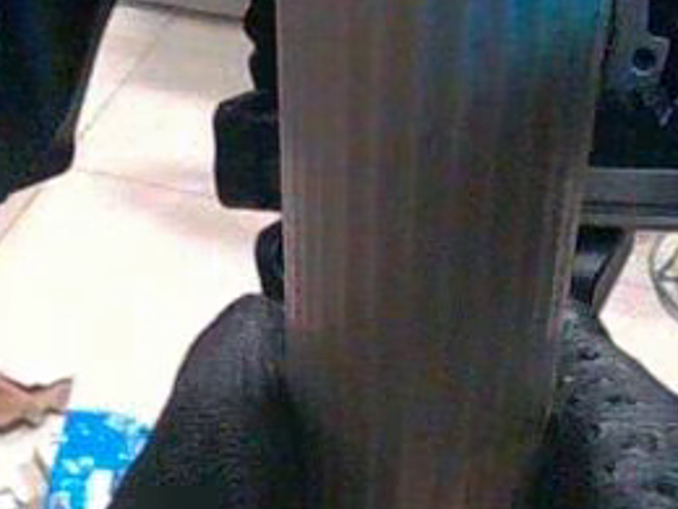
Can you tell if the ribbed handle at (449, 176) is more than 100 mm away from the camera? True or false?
False.
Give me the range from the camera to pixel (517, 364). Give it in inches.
Roughly 3.0 in.
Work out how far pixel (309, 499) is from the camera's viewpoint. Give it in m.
Roughly 0.085 m.
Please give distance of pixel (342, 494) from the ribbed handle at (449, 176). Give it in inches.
Roughly 1.2 in.
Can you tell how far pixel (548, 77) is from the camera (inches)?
Roughly 2.5 in.
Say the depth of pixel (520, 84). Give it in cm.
Roughly 6.4 cm.
